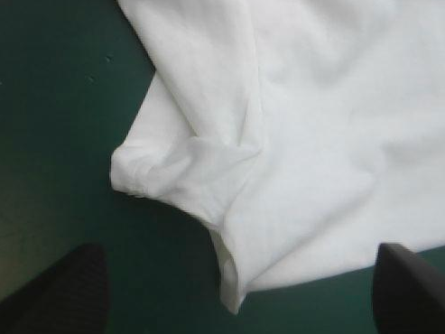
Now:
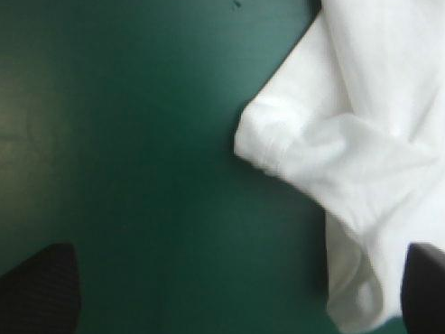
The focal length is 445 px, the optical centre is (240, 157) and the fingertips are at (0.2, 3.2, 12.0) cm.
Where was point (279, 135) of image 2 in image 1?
[142, 165]
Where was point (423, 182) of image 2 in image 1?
[254, 172]
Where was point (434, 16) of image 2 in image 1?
[230, 51]
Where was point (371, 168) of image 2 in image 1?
[209, 170]
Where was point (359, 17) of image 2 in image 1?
[177, 65]
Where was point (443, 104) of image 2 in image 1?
[255, 111]
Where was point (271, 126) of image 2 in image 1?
[135, 161]
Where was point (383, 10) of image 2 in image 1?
[192, 56]
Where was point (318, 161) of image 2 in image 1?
[172, 176]
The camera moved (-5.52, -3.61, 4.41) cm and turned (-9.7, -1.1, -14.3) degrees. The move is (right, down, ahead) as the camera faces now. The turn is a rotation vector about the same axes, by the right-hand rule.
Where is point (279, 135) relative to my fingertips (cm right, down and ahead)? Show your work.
Same point in image 1: (142, 165)
Lens distortion: small
Corrected for the turn = (142, 165) rotated by (9.7, 1.1, 14.3) degrees = (160, 66)
Parallax in x = 160 - 279 = -119 px
Pixels from centre = 160 - 240 = -80 px
Depth = (focal length · move right - pixels from centre · move ahead) / parallax = (445 · (-5.52) - (-80) · 4.41) / (-119) = (-2456.4 - (-352.8)) / (-119) = -2103.6 / (-119) = 17.7 cm
Right of the camera = (x - centre x) · depth / focal length = (279 - 240) · 17.7 / 445 = 1.6 cm
Down from the camera = (y - centre y) · depth / focal length = (135 - 157) · 17.7 / 445 = -0.9 cm
From the fingertips = (right, down, depth) - fingertips = (1.6, -0.9, 17.7) - (0.2, 3.2, 12.0) = (1.4, -4.1, 5.7) cm
If I closed now, would that point be between the fingertips? no
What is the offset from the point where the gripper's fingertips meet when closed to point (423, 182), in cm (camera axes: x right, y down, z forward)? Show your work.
Same point in image 1: (254, 172)
Lens distortion: small
Corrected for the turn = (254, 172) rotated by (9.7, 1.1, 14.3) degrees = (268, 101)
Parallax in x = 268 - 423 = -155 px
Pixels from centre = 268 - 240 = 28 px
Depth = (focal length · move right - pixels from centre · move ahead) / parallax = (445 · (-5.52) - 28 · 4.41) / (-155) = (-2456.4 - 123.48) / (-155) = -2579.88 / (-155) = 16.6 cm
Right of the camera = (x - centre x) · depth / focal length = (423 - 240) · 16.6 / 445 = 6.8 cm
Down from the camera = (y - centre y) · depth / focal length = (182 - 157) · 16.6 / 445 = 0.9 cm
From the fingertips = (right, down, depth) - fingertips = (6.8, 0.9, 16.6) - (0.2, 3.2, 12.0) = (6.6, -2.3, 4.6) cm
If I closed now, would that point be between the fingertips? no
